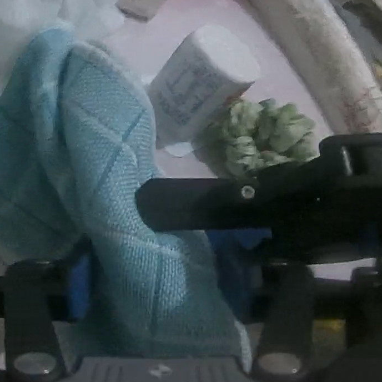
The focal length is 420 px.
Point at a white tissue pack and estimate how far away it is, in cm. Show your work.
Pixel: (205, 84)
Opposite edges: (167, 59), (220, 114)
Span in pixels = √((220 − 167)² + (114 − 59)²) = 76 px
Actual span ≈ 4.3 cm
Depth = focal length × actual span ÷ span in pixels = 420 × 4.3 ÷ 76 = 23.8 cm
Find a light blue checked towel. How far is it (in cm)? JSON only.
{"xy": [88, 157], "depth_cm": 13.0}
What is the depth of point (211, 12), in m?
0.379
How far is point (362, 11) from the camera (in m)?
0.585
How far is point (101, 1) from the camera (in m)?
0.224
